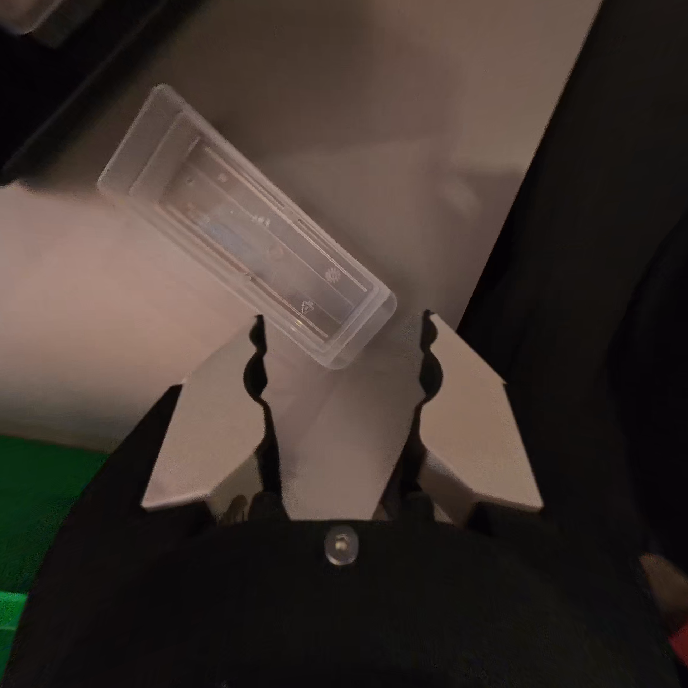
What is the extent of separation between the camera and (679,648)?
1.261 metres

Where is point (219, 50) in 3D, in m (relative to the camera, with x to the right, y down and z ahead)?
(-0.067, -0.158, 0.156)

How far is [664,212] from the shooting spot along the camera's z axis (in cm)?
19.3

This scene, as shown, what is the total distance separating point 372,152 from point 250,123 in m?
0.072

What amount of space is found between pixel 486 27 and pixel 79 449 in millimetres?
371

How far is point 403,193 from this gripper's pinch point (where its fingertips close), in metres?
0.091

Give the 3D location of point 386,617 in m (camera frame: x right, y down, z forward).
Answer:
(0.006, 0.039, 0.041)

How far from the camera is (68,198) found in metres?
0.169

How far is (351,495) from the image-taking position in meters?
0.232

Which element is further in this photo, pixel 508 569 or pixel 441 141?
pixel 441 141

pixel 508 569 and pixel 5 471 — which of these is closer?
pixel 508 569

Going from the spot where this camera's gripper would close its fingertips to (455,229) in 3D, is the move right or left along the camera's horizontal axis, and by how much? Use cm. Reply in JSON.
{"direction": "right", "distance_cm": 7.2}

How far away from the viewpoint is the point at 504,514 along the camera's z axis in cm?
5.7

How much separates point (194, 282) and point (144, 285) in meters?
0.031

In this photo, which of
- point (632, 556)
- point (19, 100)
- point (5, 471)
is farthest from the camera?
point (632, 556)

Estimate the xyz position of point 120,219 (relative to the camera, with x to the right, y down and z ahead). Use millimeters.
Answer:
(-135, -75, 174)

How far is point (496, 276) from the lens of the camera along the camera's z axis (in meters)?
0.201

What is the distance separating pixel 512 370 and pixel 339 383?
13.1 centimetres

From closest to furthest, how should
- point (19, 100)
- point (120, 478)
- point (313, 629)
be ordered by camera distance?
point (313, 629)
point (120, 478)
point (19, 100)

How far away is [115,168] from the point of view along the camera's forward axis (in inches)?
6.31

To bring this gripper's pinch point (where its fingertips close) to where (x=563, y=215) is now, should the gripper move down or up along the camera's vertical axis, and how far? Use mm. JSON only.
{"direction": "up", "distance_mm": 70}

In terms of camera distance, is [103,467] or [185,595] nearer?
[185,595]

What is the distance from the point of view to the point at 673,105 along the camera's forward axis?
18.1cm

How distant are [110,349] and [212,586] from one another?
20.3 cm

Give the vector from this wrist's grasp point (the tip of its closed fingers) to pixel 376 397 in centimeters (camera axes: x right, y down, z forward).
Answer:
(2.4, 5.5, 6.1)

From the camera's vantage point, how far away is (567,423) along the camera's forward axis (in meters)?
0.224

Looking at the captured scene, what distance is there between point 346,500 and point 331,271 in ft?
0.588
